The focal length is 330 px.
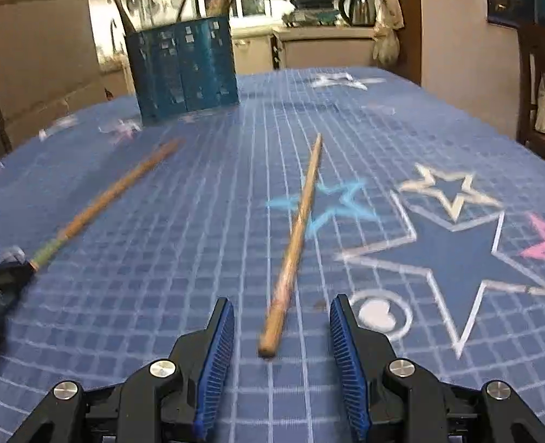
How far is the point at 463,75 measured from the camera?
1.221m

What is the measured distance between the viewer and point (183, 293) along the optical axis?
15.9 cm

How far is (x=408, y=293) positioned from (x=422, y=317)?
1.5 cm

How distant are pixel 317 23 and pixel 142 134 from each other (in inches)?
73.32

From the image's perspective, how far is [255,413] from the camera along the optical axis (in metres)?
0.103

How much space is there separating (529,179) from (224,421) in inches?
10.71

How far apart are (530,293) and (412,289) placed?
0.064 metres

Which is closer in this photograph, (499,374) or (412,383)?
(412,383)

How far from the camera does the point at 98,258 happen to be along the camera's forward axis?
0.622ft

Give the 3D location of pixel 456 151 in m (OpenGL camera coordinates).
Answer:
(0.166, 0.063, -0.264)

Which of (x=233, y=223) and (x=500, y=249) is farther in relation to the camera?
(x=233, y=223)

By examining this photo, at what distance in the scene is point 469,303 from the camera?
12.9cm

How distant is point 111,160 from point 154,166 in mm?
76

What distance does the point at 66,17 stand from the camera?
828mm

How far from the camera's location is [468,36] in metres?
1.118

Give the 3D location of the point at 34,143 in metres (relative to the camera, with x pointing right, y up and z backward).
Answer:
(-0.461, 0.149, -0.514)

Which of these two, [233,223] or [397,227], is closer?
[397,227]

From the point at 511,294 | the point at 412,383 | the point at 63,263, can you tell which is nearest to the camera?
the point at 412,383

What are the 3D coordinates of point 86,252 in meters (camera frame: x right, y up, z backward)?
(-0.124, -0.021, -0.197)

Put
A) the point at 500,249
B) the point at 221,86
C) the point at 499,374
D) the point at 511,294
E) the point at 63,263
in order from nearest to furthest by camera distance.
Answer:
the point at 499,374, the point at 511,294, the point at 500,249, the point at 63,263, the point at 221,86

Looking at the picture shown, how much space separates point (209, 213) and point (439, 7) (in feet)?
4.683

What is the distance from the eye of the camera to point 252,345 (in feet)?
0.423

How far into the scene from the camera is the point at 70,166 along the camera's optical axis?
351mm
